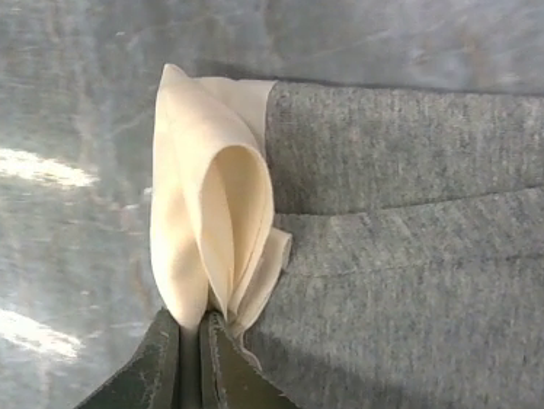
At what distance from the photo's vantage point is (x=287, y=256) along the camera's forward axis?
0.456 ft

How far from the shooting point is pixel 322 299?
0.138 meters

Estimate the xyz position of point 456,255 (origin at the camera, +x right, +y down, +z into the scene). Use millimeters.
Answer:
(39, 11, 127)

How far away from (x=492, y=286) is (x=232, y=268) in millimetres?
56

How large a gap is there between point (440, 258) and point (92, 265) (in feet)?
0.323

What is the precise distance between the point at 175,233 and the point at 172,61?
0.046 metres

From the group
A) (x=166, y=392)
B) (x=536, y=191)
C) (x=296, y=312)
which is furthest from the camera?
(x=296, y=312)

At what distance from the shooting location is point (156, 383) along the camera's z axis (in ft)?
0.317

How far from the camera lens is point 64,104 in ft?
0.535

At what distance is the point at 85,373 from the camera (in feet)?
0.566

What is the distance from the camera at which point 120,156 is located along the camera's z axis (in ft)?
0.518

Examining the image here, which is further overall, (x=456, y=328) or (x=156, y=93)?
(x=156, y=93)

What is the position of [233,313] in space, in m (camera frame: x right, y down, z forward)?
(-0.009, 0.027, 0.137)

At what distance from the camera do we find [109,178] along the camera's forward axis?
0.160 metres

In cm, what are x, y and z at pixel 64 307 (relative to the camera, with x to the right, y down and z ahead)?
(-6.6, 3.3, 17.2)

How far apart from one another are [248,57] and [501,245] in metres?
0.071

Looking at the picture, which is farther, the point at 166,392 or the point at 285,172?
the point at 285,172

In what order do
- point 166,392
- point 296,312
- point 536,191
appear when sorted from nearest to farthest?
point 166,392
point 536,191
point 296,312

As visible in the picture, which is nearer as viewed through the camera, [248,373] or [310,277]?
[248,373]

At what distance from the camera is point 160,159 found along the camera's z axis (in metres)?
0.144

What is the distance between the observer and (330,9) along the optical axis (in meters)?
0.133

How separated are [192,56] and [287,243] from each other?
54 mm
